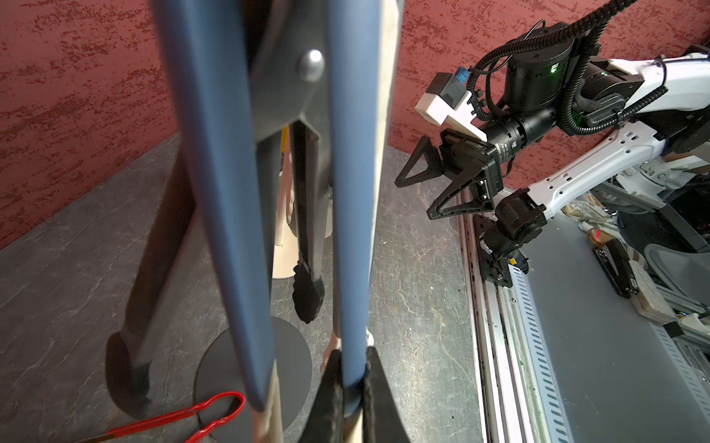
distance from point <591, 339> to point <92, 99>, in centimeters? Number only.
100.5
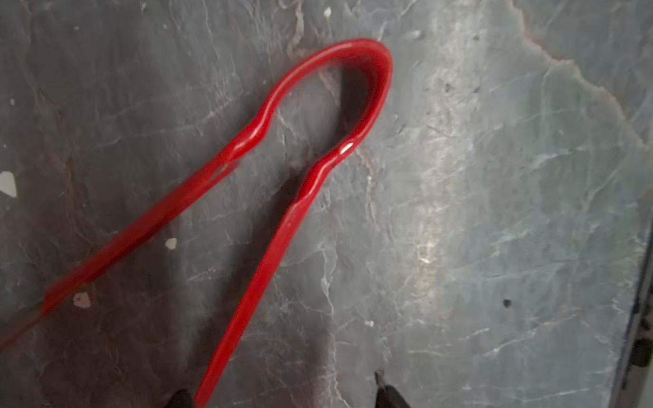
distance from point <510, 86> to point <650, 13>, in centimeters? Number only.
4.5
